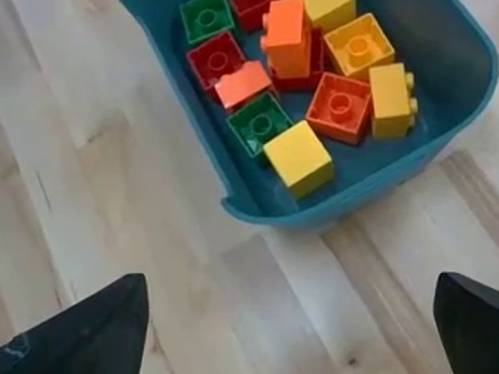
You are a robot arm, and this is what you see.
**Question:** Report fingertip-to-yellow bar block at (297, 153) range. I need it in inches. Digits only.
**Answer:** 6.9

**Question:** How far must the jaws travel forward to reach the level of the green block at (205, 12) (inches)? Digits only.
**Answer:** 9.8

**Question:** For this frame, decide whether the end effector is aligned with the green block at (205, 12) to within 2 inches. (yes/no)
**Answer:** No.

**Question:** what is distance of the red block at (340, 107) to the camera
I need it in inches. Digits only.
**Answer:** 11.6

